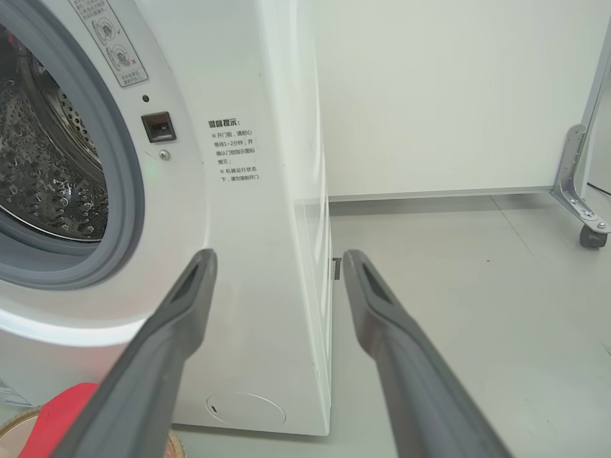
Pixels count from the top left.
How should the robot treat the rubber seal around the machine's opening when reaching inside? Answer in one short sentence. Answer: Move through the middle of the opening so the fingers don't snag or tear the seal.
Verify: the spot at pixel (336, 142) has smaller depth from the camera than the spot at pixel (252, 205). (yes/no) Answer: No
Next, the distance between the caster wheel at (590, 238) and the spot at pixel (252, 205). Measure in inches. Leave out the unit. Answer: 34.4
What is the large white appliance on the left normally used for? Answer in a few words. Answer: washing clothes
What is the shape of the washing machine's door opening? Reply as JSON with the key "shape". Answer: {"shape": "round"}
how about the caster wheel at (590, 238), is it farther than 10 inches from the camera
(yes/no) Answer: Yes
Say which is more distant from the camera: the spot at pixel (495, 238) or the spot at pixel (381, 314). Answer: spot at pixel (495, 238)
